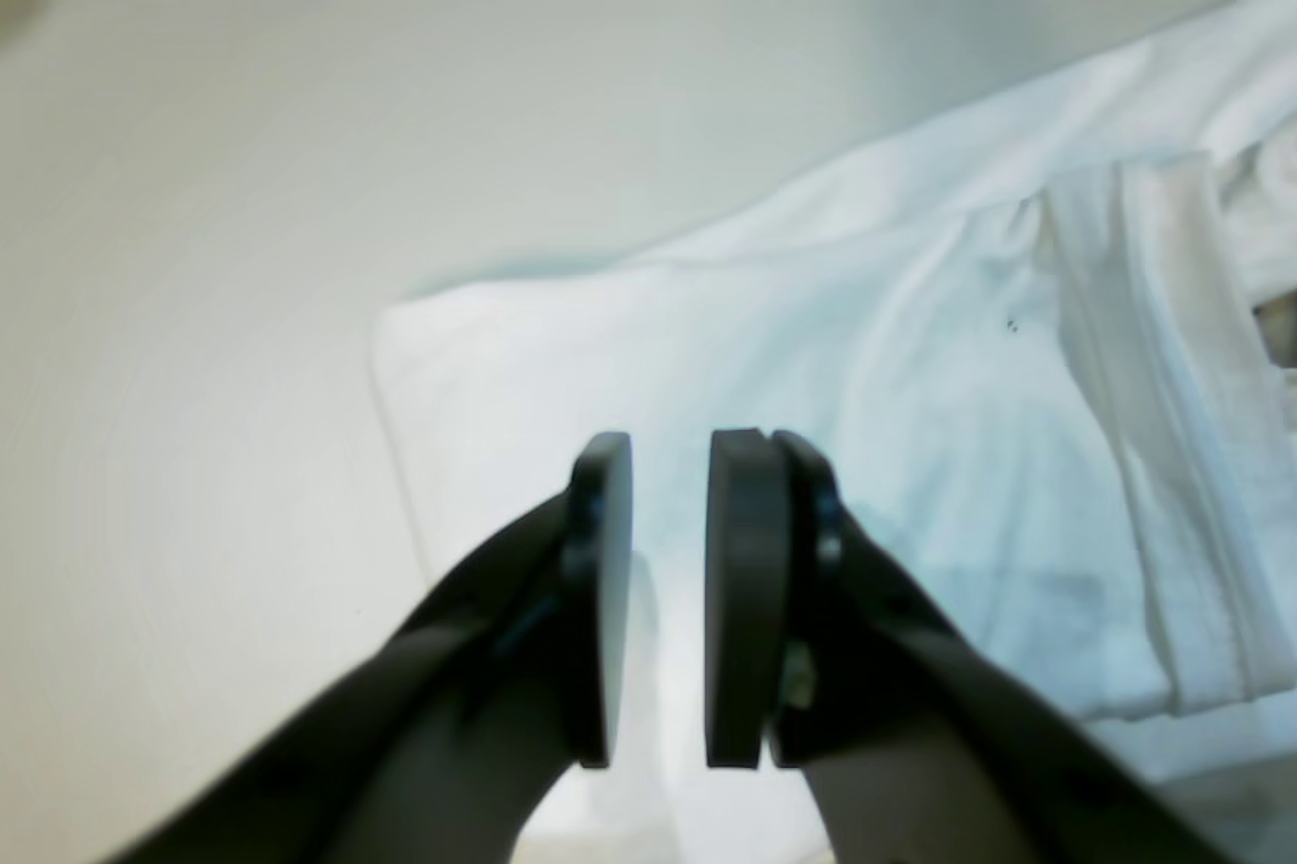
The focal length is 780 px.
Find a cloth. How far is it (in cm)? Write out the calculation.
Position in the image: (1091, 503)
Edges: (951, 113), (1151, 777)
Size in the image = √((1151 - 951)² + (777 - 113)²) = 693 px
Physical size ≈ 19.7 cm
Distance = focal length · physical size / size in the image = 780 · 19.7 / 693 = 22.2 cm
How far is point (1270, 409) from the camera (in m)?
0.201
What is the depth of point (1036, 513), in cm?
20.9
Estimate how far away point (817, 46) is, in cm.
23.0
